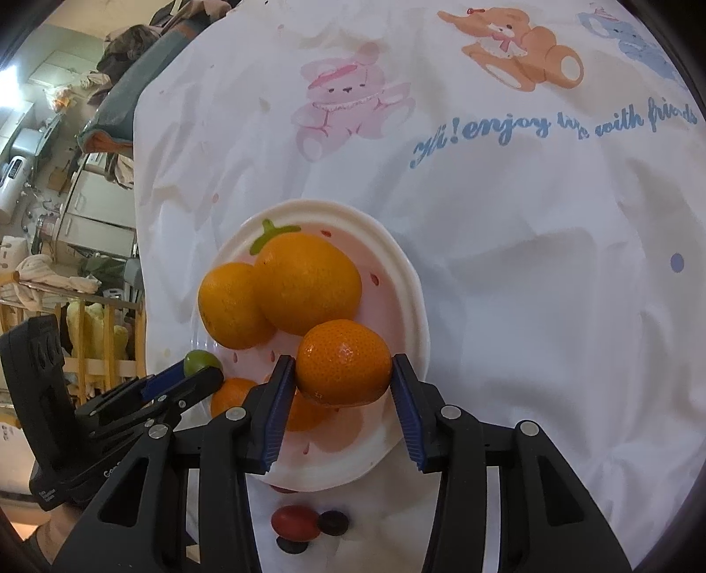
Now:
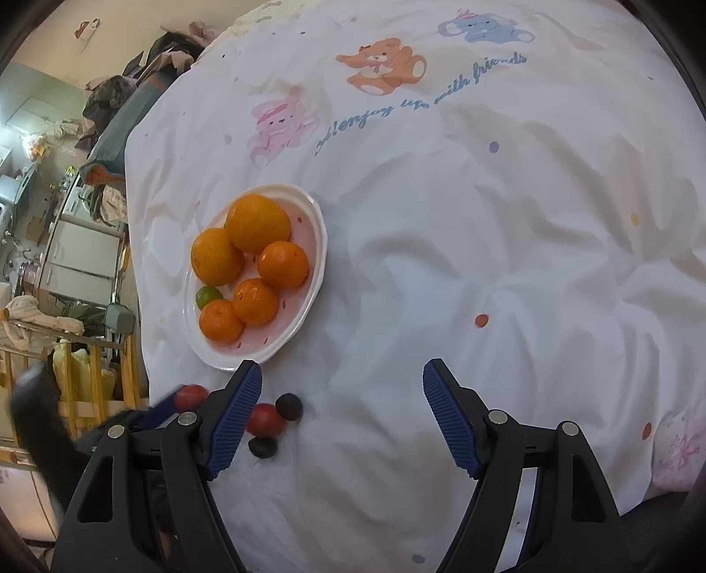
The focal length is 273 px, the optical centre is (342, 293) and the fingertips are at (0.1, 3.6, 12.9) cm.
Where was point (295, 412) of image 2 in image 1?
[339, 527]
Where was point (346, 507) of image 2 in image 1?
out of view
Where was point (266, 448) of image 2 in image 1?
[295, 549]
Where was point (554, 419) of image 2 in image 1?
out of view
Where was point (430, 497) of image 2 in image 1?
out of view
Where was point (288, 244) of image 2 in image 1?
[355, 330]
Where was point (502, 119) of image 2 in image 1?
[694, 223]
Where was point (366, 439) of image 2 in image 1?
out of view
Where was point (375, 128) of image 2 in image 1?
[527, 154]
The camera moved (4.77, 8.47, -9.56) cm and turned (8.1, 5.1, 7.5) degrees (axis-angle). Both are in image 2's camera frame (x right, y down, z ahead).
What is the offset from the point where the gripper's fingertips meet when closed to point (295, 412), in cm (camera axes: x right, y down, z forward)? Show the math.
Match in image 1: (339, 527)
Lens distortion: too large to triangulate
Depth by eye ≈ 20.7 cm
Right of the camera ≈ -3.9 cm
Down from the camera ≈ 9.8 cm
Offset = (right, down, depth) - fingertips = (-3.9, 9.8, 20.7) - (0.1, 3.6, 12.9) = (-4.0, 6.2, 7.8) cm
If I closed now, would that point be between the fingertips? no
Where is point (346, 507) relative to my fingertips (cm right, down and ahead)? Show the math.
Match in image 1: out of view, so can't triangulate
Depth by eye ≈ 15.6 cm
Right of the camera ≈ 0.3 cm
Down from the camera ≈ 15.9 cm
Offset = (right, down, depth) - fingertips = (0.3, 15.9, 15.6) - (0.1, 3.6, 12.9) = (0.2, 12.3, 2.7) cm
If I closed now, would that point be between the fingertips? no
